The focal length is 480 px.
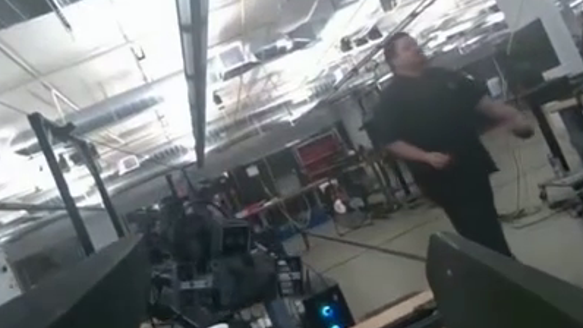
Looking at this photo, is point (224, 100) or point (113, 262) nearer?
point (113, 262)

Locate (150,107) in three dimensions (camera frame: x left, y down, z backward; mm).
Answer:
(1461, -582, -4828)

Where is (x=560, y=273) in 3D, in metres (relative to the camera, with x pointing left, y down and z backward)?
(-1.523, 0.622, -2.810)

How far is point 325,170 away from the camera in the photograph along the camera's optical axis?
5093 millimetres

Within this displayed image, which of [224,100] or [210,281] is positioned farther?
[224,100]

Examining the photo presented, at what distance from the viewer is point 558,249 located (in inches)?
124.31

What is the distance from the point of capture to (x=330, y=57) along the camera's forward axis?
16.927 feet

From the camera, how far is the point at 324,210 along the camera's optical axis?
5.06m

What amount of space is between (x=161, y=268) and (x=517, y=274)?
59.2 centimetres

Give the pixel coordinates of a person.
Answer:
(446, 133)

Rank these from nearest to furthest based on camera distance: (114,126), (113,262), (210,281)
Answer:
(113,262) < (210,281) < (114,126)

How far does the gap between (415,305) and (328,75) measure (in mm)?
4437

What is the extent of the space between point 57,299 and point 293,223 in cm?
498.4

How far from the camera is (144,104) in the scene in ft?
15.78

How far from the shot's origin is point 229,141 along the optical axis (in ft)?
16.41

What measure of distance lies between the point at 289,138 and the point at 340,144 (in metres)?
0.55

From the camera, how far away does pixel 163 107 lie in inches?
191.46

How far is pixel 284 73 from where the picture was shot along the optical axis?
5.10 meters
